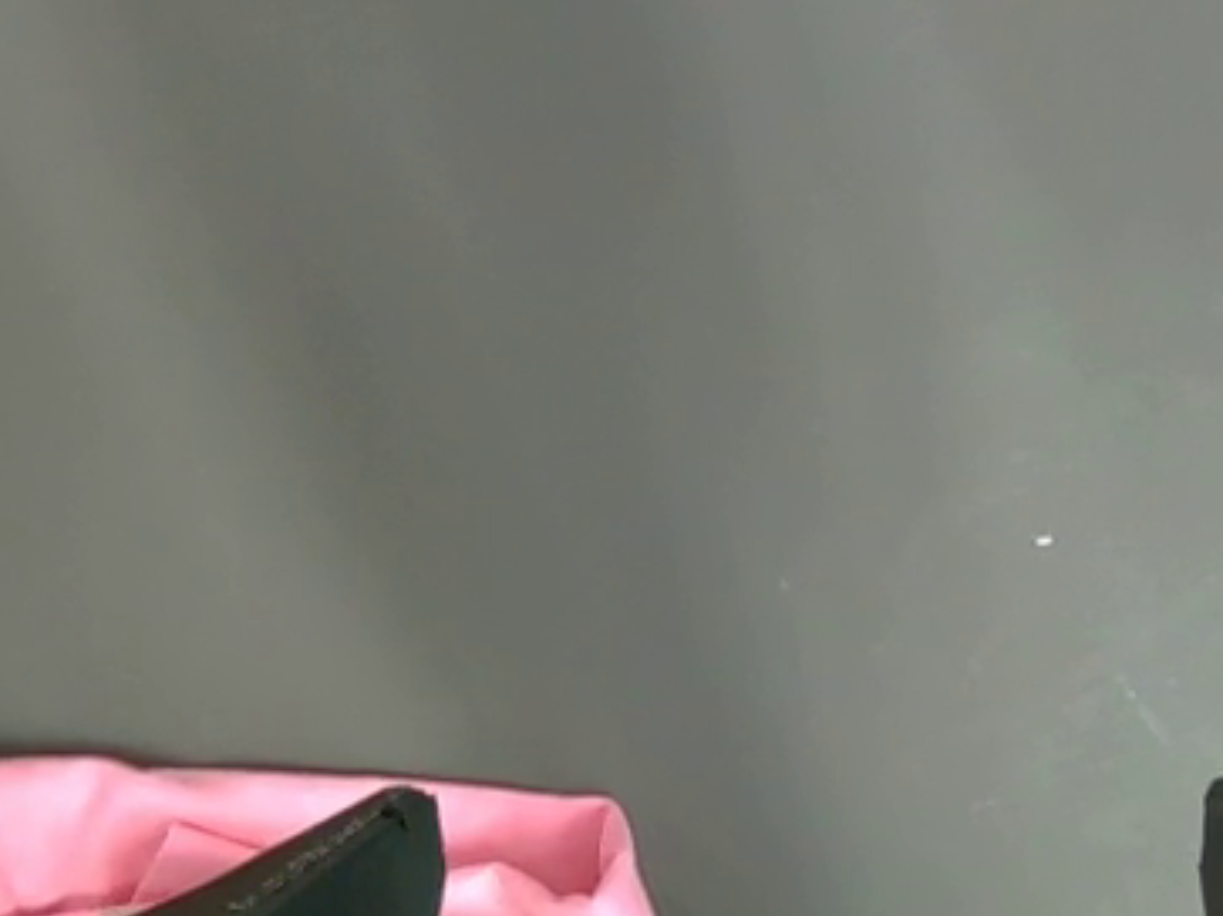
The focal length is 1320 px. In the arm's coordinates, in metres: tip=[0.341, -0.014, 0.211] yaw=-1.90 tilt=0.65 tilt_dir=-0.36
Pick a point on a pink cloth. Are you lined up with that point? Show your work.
Pink cloth: pixel (35, 846)
Spot straight below the gripper: (804, 561)
Error right in the picture ≈ -0.199 m
Error up in the picture ≈ -0.070 m
Picture right, in the arm's axes = (cos(yaw), sin(yaw)) = (cos(-1.90), sin(-1.90)) = (-0.323, -0.946)
Picture up, in the arm's axes = (-sin(yaw), cos(yaw)) = (0.946, -0.323)
Move = error right × picture right + error up × picture up = -0.199 × (-0.323, -0.946) + (-0.070) × (0.946, -0.323) = (-0.002, 0.211) m
Goal = tip + move = (0.341, -0.014) + (-0.002, 0.211) = (0.339, 0.197) m
Length of the move = √((-0.002)² + 0.211²) = 0.211 m
Lined up (within 0.02 m)? 0.211 ≥ 0.02, so no
